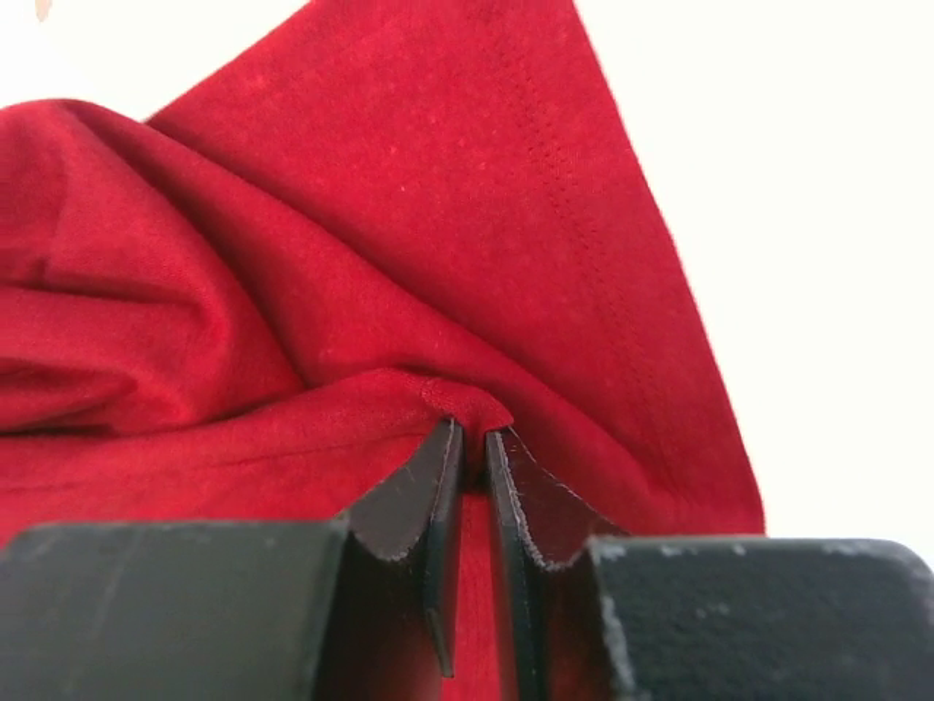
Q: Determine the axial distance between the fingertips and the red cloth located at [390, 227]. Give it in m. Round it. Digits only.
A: 0.04
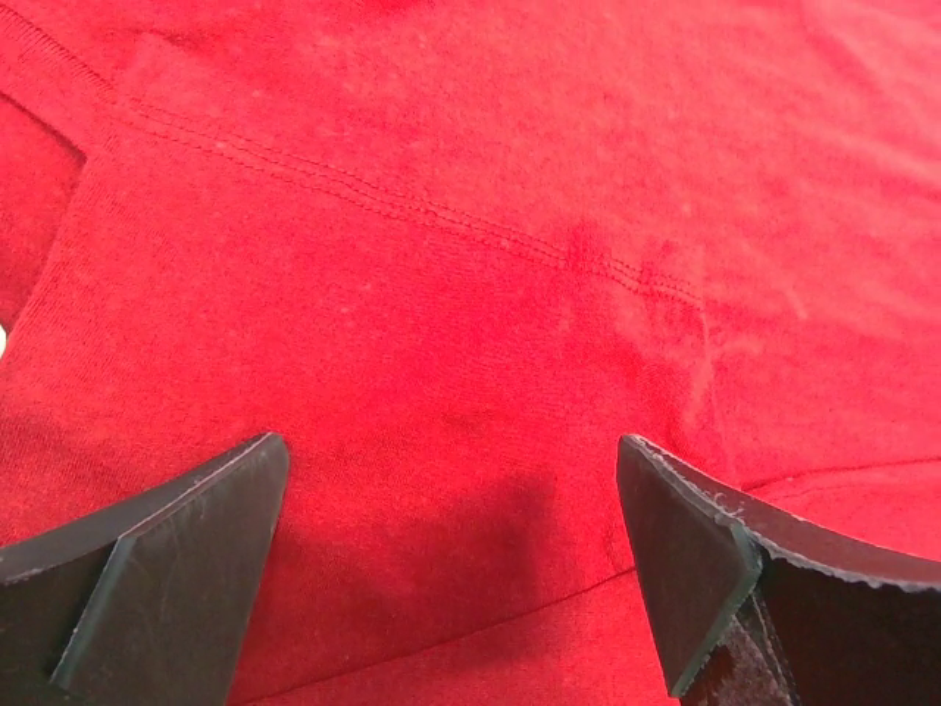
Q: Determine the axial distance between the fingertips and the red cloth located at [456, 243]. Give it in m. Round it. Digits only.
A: 0.06
